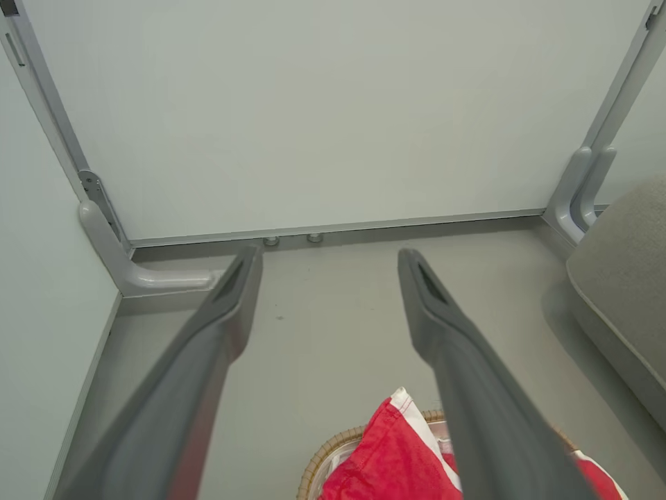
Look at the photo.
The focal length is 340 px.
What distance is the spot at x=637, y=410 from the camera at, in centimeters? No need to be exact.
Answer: The spot at x=637, y=410 sits about 54 centimeters away.
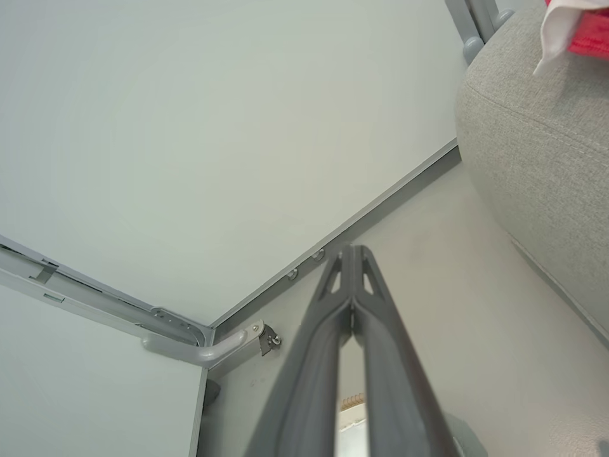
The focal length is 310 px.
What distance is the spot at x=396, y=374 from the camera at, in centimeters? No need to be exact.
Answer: The spot at x=396, y=374 sits about 6 centimeters away.
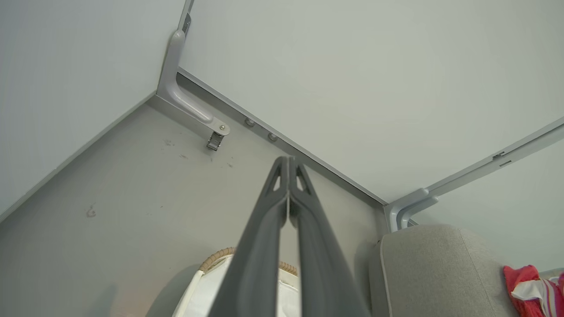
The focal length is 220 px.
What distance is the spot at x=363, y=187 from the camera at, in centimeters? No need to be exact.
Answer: The spot at x=363, y=187 sits about 84 centimeters away.
